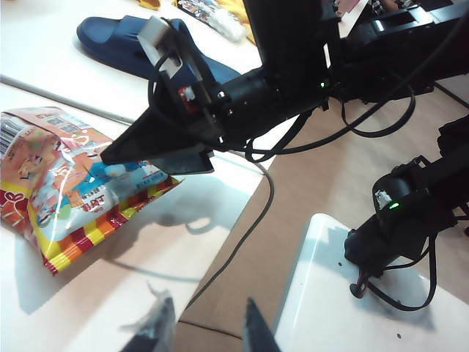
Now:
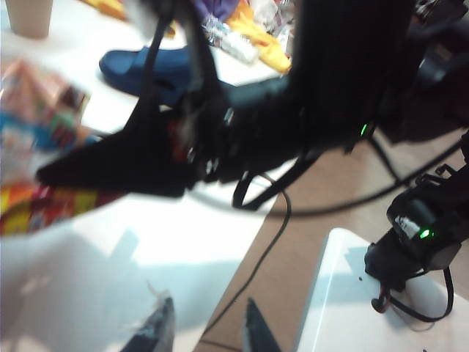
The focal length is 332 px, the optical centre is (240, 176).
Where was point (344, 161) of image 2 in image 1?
[325, 149]
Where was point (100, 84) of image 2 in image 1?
[78, 53]
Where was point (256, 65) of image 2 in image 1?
[244, 44]
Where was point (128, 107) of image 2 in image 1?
[107, 79]
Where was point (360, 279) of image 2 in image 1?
[340, 264]
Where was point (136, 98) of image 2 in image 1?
[116, 70]
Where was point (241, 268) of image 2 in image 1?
[222, 250]
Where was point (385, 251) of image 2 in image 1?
[365, 238]
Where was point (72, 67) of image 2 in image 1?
[48, 33]
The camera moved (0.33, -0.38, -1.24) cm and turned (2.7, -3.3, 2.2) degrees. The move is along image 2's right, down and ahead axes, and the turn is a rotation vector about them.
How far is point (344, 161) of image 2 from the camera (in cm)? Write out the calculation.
Match in image 1: (325, 149)
Lens distortion: small
Corrected for the turn = (325, 149) rotated by (-2.7, 3.3, -2.2) degrees = (345, 161)
Disparity in x = 345 - 344 = 1 px, too small to triangulate
Depth ≈ 213.0 cm
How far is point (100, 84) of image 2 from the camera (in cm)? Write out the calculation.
Match in image 1: (78, 53)
Lens distortion: small
Corrected for the turn = (78, 53) rotated by (-2.7, 3.3, -2.2) degrees = (99, 79)
Disparity in y = 79 - 84 = -5 px, too small to triangulate
Depth ≈ 51.9 cm
